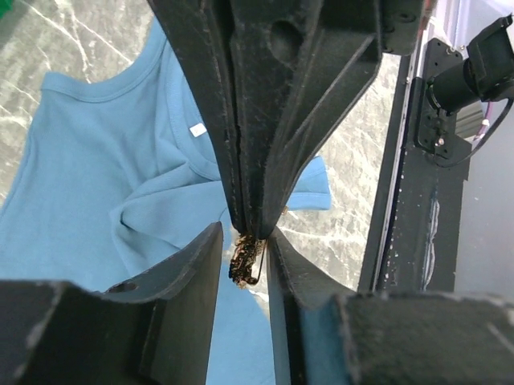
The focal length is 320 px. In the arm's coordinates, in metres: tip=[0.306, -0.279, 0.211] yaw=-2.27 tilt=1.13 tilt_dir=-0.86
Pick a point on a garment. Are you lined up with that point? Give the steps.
Garment: at (116, 186)
Spot straight below the gripper: (243, 231)
Error right in the picture ≈ -0.079 m
Error up in the picture ≈ 0.060 m
Picture right, in the arm's axes = (cos(yaw), sin(yaw)) = (cos(-2.27), sin(-2.27)) = (-0.644, -0.765)
Picture up, in the arm's axes = (-sin(yaw), cos(yaw)) = (0.765, -0.644)
Move = error right · picture right + error up · picture up = -0.079 · (-0.644, -0.765) + 0.060 · (0.765, -0.644) = (0.097, 0.022) m
Target = tip + move = (0.306, -0.279) + (0.097, 0.022) = (0.403, -0.257) m
Length of the move = √(0.097² + 0.022²) = 0.099 m
Lined up (within 0.02 m)? 0.099 ≥ 0.02, so no
